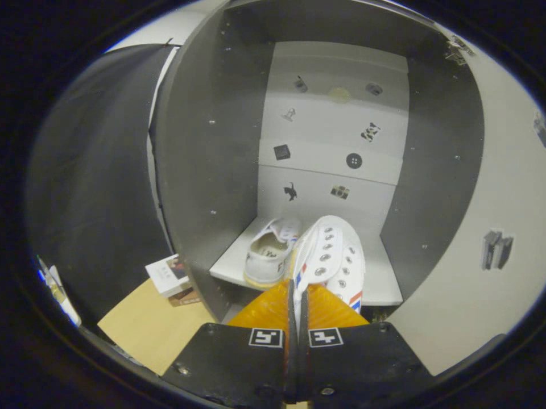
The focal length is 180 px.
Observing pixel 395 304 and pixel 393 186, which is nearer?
pixel 395 304

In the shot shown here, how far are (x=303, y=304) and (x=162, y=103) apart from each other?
279 mm

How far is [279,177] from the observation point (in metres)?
0.464

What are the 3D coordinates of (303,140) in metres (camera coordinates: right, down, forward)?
(0.071, -0.179, 0.413)

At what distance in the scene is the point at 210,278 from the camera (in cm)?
32.8

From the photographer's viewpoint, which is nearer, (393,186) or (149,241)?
(393,186)

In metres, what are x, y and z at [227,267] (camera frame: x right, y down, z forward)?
(-0.089, 0.134, 0.319)

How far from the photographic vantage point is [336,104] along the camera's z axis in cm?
35.5

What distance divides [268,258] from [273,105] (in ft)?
1.328

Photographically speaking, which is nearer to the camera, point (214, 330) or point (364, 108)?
point (214, 330)

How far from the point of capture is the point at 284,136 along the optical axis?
424 millimetres

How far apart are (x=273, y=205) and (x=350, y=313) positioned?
1.378ft

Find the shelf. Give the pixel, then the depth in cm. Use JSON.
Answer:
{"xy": [379, 281], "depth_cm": 27.4}

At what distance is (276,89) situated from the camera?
0.383 m

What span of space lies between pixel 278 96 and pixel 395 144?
321 millimetres

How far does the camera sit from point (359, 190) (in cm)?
41.0

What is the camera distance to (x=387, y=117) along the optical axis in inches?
12.68

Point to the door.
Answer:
[492, 227]

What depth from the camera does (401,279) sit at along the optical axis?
0.248 meters
